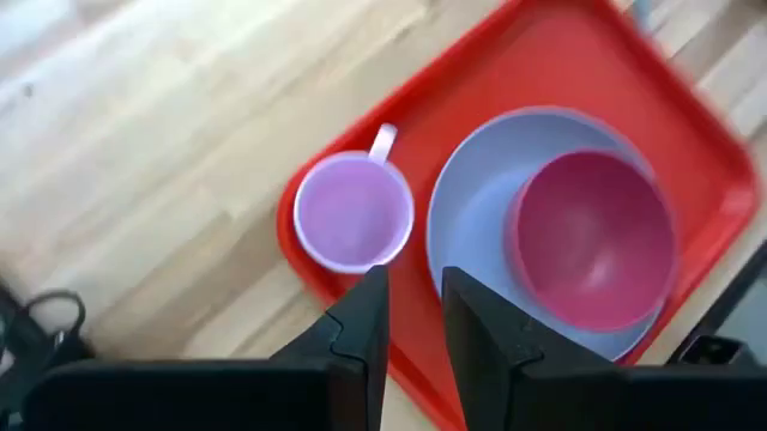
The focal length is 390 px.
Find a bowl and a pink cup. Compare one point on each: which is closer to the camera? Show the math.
Bowl: at (590, 235), depth ~ 37.6 cm
Pink cup: at (352, 208), depth ~ 30.2 cm
Comparison: 30.2 < 37.6
Answer: pink cup
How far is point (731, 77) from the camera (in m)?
0.475
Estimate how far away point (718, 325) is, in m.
0.424
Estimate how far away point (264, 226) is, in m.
0.360
